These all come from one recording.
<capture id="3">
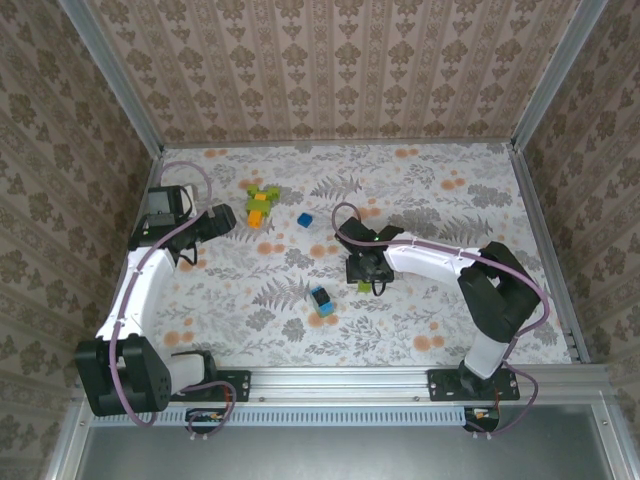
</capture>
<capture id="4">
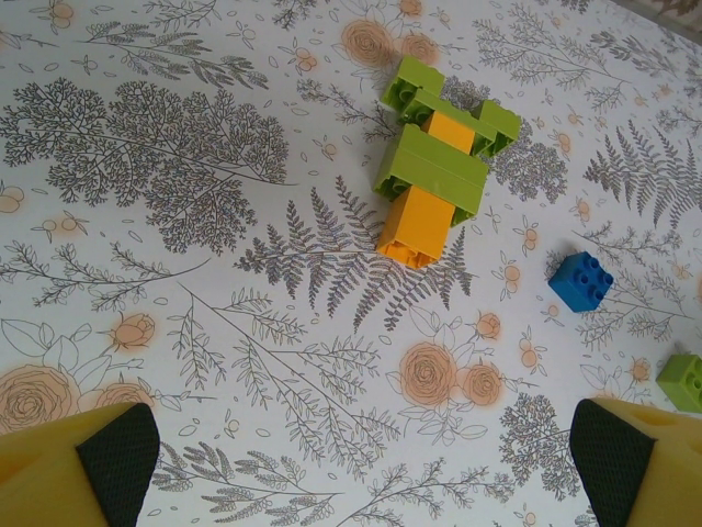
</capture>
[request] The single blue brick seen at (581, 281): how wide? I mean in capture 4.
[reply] Approximately 0.038 metres.
